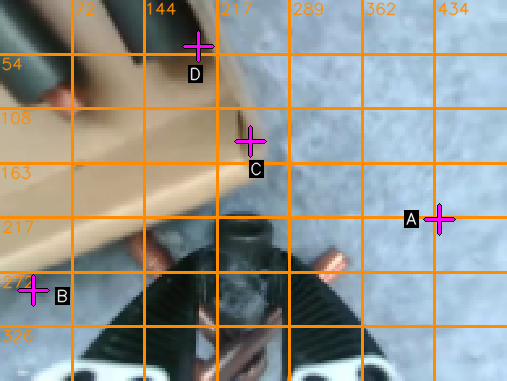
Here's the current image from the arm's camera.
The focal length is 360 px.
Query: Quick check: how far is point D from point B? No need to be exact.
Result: 10 cm.
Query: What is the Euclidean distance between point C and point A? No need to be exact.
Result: 9 cm.
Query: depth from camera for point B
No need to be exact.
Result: 13 cm.
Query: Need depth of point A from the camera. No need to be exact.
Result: 12 cm.
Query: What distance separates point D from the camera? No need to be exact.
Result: 9 cm.
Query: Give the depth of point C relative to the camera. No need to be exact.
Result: 6 cm.
